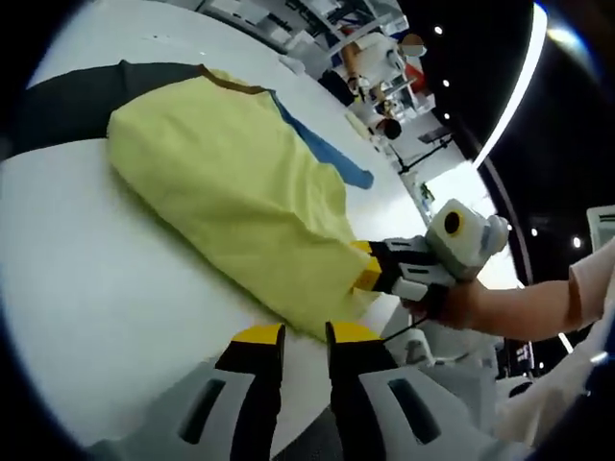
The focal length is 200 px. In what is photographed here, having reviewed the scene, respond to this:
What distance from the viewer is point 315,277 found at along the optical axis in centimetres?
15.3

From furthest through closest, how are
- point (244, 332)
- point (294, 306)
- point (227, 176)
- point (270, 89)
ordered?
point (270, 89), point (227, 176), point (294, 306), point (244, 332)

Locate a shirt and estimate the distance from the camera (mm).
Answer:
(332, 155), 438 mm

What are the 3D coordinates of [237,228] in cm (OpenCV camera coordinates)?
(-5.2, -0.1, 13.8)

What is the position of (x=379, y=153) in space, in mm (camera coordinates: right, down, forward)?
(476, -543, 1313)

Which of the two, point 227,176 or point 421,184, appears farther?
point 421,184

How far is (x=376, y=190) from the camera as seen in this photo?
61.5 cm

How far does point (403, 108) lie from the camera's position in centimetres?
348.0

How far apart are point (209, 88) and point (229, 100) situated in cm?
3.5

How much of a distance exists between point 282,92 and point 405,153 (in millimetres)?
5155

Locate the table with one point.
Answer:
(86, 307)

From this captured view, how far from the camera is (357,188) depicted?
469mm

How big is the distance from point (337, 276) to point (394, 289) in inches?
2.35

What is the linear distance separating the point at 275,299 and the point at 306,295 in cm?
2.4

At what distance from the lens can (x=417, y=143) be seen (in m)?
4.46

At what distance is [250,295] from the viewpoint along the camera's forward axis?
0.467ft

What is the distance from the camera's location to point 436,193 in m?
4.74

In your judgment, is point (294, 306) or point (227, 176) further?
point (227, 176)

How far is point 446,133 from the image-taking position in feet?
4.91
